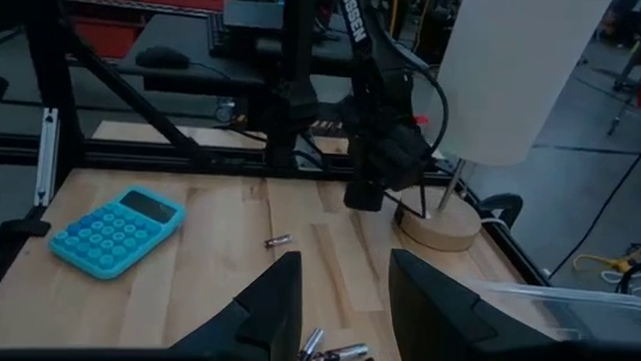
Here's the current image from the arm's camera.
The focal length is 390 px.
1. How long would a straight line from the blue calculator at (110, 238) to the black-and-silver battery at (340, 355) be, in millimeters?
around 327 millimeters
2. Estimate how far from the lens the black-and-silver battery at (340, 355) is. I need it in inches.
around 17.1 inches
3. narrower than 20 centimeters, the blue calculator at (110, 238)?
yes
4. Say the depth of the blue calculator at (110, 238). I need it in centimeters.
around 50.7 centimeters
